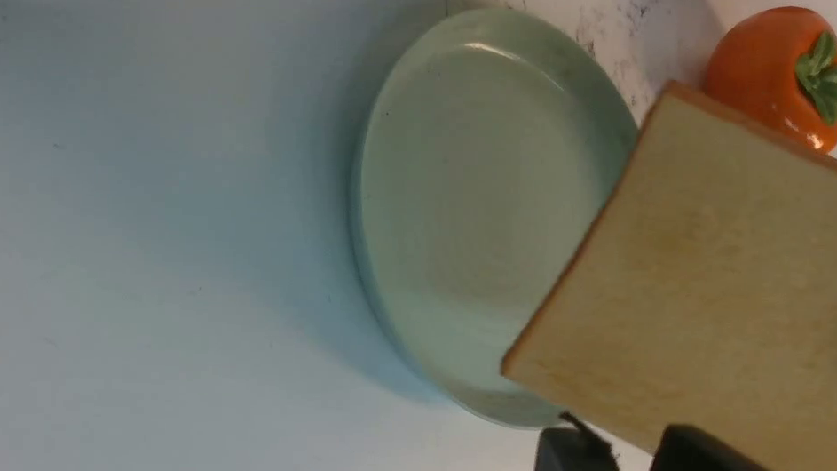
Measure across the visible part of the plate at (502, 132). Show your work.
True size: about 17.2 cm
Opposite edges: (431, 380), (533, 17)
Size in pixels = sqrt((533 - 431)^2 + (380 - 17)^2) = 377 px
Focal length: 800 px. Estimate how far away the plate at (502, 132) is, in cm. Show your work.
Distance from the camera = focal length * true size / size in pixels = 800 * 17.2 / 377 = 36.5 cm
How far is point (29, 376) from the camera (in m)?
0.253
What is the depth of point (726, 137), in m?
0.239
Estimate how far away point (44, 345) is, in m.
0.256
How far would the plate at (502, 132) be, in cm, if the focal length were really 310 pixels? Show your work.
Distance from the camera = focal length * true size / size in pixels = 310 * 17.2 / 377 = 14.1 cm
